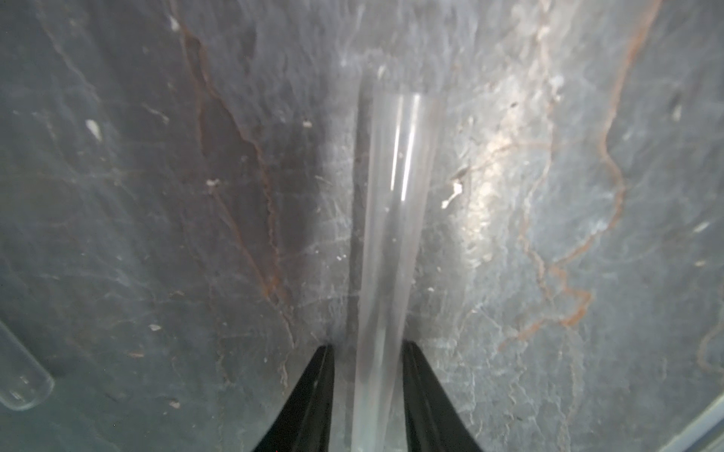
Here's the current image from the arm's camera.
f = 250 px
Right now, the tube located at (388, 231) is 2.0 in from the gripper tips.
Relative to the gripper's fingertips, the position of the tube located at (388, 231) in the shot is higher.
